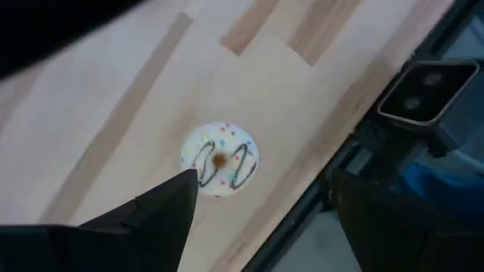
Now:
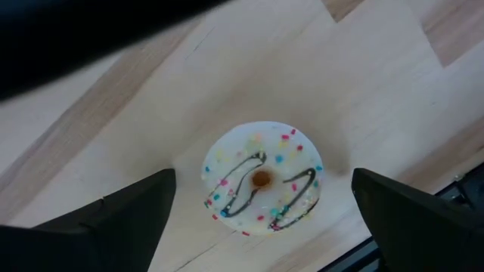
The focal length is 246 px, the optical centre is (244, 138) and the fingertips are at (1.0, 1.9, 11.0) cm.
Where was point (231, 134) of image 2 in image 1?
[191, 136]
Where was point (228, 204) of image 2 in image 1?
[199, 178]
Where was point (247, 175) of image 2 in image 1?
[207, 157]
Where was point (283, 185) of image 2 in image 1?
[231, 158]
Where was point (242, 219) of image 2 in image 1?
[212, 186]
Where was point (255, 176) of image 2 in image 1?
[213, 157]
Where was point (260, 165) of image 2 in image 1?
[212, 149]
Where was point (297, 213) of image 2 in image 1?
[244, 174]
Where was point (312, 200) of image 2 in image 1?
[252, 164]
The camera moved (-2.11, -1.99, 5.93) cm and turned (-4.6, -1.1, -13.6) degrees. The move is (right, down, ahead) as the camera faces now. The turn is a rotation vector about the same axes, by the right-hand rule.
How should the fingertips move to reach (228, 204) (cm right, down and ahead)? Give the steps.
Same point in image 1: (199, 178)
Lens distortion: small
Without the rotation = (199, 178) rotated by (4.6, 1.1, 13.6) degrees = (198, 147)
Disparity in y = 147 − 204 = -57 px
Pixels from centre = 147 − 138 = 9 px
Depth = (focal length × move down − pixels from centre × move ahead) ÷ disparity = (246 × (-1.99) − 9 × 5.93) ÷ (-57) = (-489.54 − 53.37) ÷ (-57) = -542.91 ÷ (-57) = 9.5 cm
Right of the camera = (x − centre x) × depth ÷ focal length = (228 − 244) × 9.5 ÷ 246 = -0.6 cm
Down from the camera = (y − centre y) × depth ÷ focal length = (204 − 138) × 9.5 ÷ 246 = 2.5 cm
Offset = (right, down, depth) − fingertips = (-0.6, 2.5, 9.5) − (1.0, 1.9, 11.0) = (-1.6, 0.6, -1.5) cm
Between the fingers? yes
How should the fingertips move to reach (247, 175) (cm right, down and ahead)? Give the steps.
Same point in image 1: (207, 157)
Lens distortion: small
Without the rotation = (207, 157) rotated by (4.6, 1.1, 13.6) degrees = (211, 129)
Disparity in y = 129 − 175 = -46 px
Pixels from centre = 129 − 138 = -9 px
Depth = (focal length × move down − pixels from centre × move ahead) ÷ disparity = (246 × (-1.99) − (-9) × 5.93) ÷ (-46) = (-489.54 − (-53.37)) ÷ (-46) = -436.17 ÷ (-46) = 9.5 cm
Right of the camera = (x − centre x) × depth ÷ focal length = (247 − 244) × 9.5 ÷ 246 = 0.1 cm
Down from the camera = (y − centre y) × depth ÷ focal length = (175 − 138) × 9.5 ÷ 246 = 1.4 cm
Offset = (right, down, depth) − fingertips = (0.1, 1.4, 9.5) − (1.0, 1.9, 11.0) = (-0.9, -0.5, -1.5) cm
Between the fingers? yes
